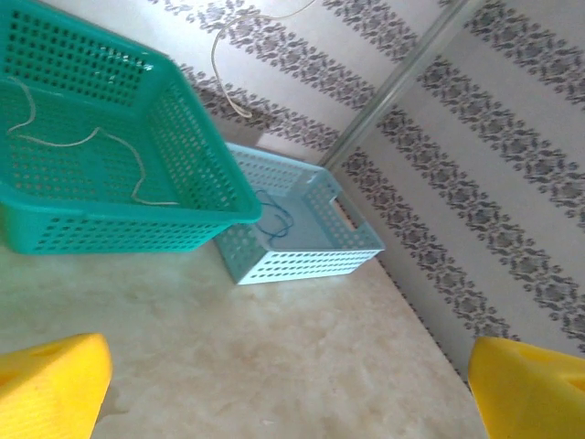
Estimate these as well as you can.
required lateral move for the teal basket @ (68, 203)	left
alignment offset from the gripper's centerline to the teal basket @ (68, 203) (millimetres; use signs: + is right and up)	(-163, -31)
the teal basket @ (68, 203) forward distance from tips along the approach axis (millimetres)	172
